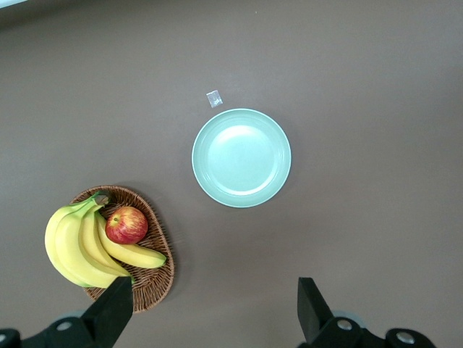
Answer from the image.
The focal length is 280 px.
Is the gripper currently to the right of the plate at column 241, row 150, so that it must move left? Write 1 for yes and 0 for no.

0

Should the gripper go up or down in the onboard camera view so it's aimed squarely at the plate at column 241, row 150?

Up.

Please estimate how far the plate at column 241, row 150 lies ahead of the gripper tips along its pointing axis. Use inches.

Approximately 16.7 inches.

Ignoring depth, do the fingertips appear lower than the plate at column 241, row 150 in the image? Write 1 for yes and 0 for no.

1.

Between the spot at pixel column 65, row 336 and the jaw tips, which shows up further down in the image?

The spot at pixel column 65, row 336.

